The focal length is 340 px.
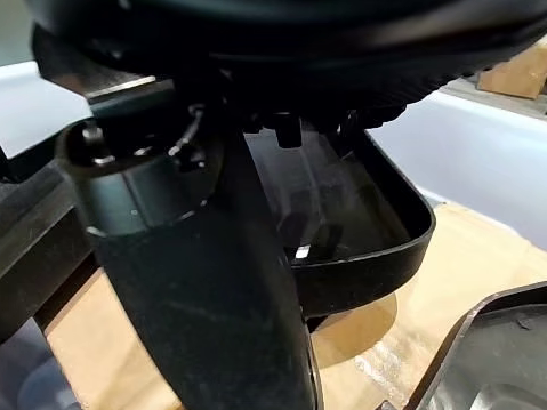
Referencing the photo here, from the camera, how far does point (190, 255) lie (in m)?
0.062

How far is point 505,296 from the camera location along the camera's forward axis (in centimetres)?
17.1

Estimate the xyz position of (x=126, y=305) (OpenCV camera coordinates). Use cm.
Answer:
(-2.7, 1.9, 6.6)

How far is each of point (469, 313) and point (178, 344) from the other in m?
0.157

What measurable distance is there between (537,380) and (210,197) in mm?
173

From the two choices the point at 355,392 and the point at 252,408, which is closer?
the point at 252,408

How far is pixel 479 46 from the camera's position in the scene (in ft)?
0.164

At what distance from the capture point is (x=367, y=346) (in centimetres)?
17.7

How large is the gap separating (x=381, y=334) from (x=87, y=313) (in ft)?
0.541

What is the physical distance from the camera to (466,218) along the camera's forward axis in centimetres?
23.3

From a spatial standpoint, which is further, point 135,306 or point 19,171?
point 19,171

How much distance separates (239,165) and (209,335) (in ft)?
0.112

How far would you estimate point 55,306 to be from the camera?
207 millimetres

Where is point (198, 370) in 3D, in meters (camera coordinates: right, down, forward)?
(-0.016, 0.034, 0.074)

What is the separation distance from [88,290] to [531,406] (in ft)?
0.765

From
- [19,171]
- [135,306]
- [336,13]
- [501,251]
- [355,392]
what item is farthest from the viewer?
[19,171]

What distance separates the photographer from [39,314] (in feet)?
0.665

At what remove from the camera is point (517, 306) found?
17.8 cm

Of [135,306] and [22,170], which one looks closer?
[135,306]

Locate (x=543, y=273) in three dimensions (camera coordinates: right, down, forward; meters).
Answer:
(0.159, 0.040, 0.198)

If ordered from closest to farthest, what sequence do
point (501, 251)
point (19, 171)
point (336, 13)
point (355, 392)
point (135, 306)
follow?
point (336, 13) < point (135, 306) < point (355, 392) < point (501, 251) < point (19, 171)

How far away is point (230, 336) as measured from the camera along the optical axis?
0.071 m
